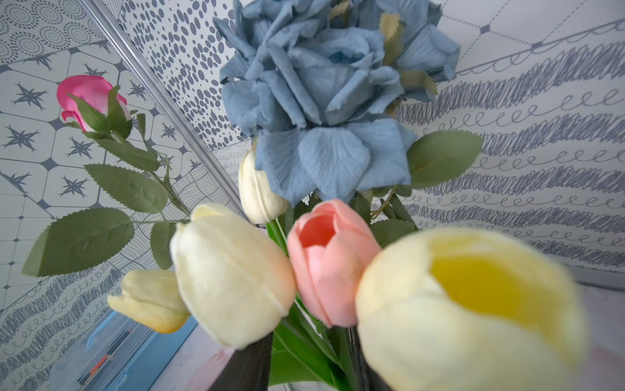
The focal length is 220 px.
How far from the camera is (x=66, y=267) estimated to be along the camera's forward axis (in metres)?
0.17

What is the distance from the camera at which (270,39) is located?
10.6cm

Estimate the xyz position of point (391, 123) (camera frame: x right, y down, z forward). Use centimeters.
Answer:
(4.4, -3.4, 11.8)

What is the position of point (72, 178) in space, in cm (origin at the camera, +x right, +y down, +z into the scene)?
(-51.6, -2.6, 47.6)

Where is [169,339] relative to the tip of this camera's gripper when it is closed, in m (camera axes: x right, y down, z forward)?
(-0.301, 0.246, 0.373)

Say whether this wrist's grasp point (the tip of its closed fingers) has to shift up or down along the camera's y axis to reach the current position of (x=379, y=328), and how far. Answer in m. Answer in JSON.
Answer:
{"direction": "up", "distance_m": 0.019}

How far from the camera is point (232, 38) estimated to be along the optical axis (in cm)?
11.9

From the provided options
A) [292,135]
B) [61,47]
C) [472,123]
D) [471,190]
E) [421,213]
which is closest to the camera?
[292,135]

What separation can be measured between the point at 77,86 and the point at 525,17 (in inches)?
15.74

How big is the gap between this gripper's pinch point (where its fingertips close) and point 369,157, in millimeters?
73

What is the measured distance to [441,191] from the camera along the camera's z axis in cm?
32.9

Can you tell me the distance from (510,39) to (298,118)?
9.14 inches

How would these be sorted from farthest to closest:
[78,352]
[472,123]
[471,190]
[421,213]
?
[78,352] → [421,213] → [471,190] → [472,123]

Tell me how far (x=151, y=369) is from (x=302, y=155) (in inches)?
22.80

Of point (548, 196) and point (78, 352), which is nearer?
point (548, 196)

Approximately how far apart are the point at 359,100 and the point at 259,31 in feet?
0.23

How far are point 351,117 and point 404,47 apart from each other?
63 millimetres

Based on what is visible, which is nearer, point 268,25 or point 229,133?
point 268,25

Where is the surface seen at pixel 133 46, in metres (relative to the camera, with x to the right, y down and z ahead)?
(-0.432, -0.331, 0.534)

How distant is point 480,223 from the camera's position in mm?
326

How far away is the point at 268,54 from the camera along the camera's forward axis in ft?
0.34

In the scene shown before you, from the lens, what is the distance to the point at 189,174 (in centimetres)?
64.9

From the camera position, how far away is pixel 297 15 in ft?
0.35

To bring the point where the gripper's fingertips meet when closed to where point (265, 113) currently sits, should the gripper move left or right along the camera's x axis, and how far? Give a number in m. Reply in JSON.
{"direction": "left", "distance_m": 0.022}

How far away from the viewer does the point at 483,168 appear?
0.28m

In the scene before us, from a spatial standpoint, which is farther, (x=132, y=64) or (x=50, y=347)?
(x=132, y=64)

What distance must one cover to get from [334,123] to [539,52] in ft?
0.73
